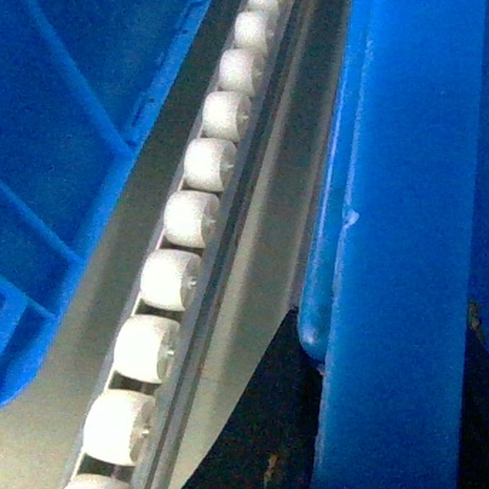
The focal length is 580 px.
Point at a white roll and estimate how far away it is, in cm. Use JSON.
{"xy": [191, 211], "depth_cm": 30.2}
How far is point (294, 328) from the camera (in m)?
0.08
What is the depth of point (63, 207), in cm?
26.7
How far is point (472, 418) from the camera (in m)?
0.07
